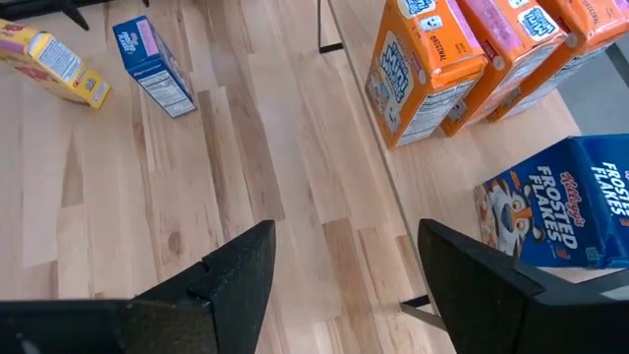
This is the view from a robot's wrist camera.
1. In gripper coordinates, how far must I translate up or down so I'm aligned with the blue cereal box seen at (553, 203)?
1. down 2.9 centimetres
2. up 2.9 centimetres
1.
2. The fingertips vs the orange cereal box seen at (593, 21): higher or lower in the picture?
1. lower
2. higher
1.
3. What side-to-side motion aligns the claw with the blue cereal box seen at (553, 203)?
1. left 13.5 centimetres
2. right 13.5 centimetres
2.
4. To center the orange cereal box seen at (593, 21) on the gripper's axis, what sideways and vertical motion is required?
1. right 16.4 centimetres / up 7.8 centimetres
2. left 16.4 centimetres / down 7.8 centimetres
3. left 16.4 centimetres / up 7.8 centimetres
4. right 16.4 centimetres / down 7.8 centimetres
1.
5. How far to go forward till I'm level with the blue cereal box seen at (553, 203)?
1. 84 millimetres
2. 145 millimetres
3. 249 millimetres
1.
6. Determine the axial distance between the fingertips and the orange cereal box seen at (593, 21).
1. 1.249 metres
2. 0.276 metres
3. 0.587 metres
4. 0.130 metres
4.
